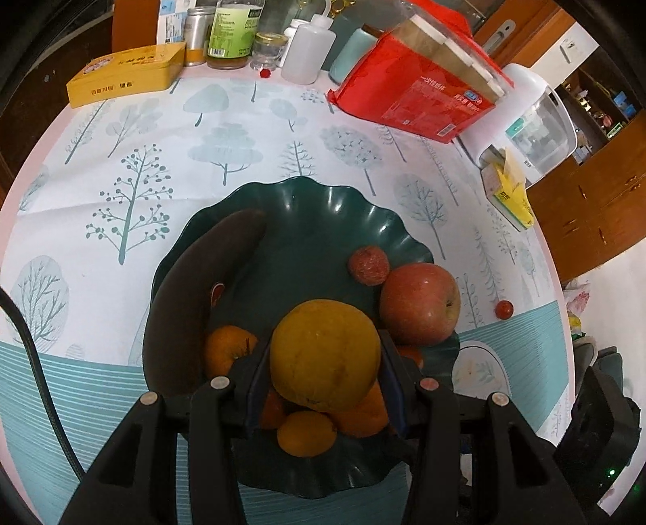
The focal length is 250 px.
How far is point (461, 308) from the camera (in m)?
0.254
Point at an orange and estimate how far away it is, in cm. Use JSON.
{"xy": [364, 420], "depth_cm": 13.1}
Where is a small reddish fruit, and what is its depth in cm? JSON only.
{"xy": [368, 265], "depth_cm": 18.6}
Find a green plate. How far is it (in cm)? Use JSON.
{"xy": [317, 225], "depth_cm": 20.7}
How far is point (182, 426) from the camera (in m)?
0.062
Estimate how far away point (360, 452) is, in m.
0.144
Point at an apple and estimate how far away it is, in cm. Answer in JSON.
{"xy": [420, 301], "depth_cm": 15.8}
